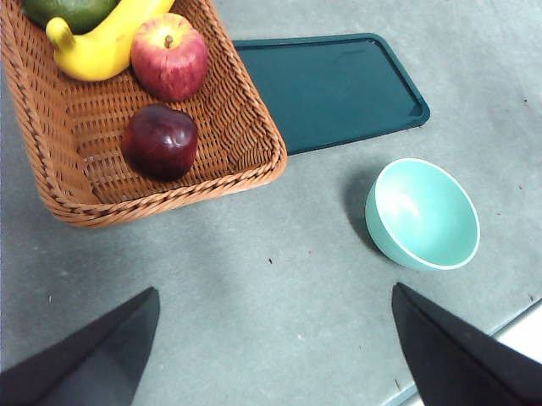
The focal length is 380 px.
For the yellow banana, the stationary target, which direction must the wicker basket near (246, 118) be moved horizontally in the image? left
Would a person carrying the wicker basket near (246, 118) over to the dark maroon plum have to move it toward the right or the left side of the photo? left
Should the gripper move up or down in the image if it needs to get closer to the wicker basket near (246, 118)? up
To get the dark maroon plum to the red apple, which way does it have to go in the frame: down or up? up
Compared to the yellow banana, which way vertically is the wicker basket near (246, 118) in the image, down or up? down
Will moving the gripper forward by 36 cm overshoot the yellow banana at the fingertips? Yes or no? yes
